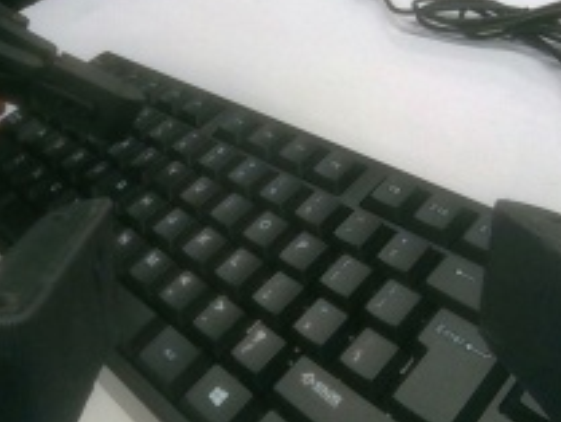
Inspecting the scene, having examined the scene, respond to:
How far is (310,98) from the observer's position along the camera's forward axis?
0.313 meters

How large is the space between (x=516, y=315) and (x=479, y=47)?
26.3 centimetres

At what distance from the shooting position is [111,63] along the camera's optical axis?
1.108 feet

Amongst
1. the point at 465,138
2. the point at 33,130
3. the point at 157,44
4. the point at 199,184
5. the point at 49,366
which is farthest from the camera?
the point at 157,44

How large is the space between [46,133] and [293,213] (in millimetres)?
149

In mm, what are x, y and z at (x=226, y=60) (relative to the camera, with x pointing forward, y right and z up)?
(357, -33, 93)

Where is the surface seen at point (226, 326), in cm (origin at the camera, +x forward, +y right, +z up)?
(19.2, -1.8, -3.8)

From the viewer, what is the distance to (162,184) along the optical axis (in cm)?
24.8

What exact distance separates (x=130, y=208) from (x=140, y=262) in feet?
0.107

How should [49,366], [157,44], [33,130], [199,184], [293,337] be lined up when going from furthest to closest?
[157,44] > [33,130] > [199,184] > [293,337] > [49,366]

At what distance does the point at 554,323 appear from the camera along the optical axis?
0.270ft

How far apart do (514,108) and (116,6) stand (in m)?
0.311

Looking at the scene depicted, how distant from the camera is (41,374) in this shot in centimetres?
6.8

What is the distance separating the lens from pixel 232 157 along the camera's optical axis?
252 mm

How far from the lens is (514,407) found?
0.160 metres

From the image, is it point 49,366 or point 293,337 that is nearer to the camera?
point 49,366

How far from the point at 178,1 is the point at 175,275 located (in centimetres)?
28.6

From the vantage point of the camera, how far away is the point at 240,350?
0.184 m

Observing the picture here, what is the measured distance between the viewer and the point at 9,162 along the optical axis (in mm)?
284

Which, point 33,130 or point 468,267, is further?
point 33,130

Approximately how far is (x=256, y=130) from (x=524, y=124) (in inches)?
4.77

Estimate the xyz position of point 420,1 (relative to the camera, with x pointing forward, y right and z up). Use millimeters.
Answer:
(347, 82, 124)

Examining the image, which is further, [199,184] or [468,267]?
[199,184]
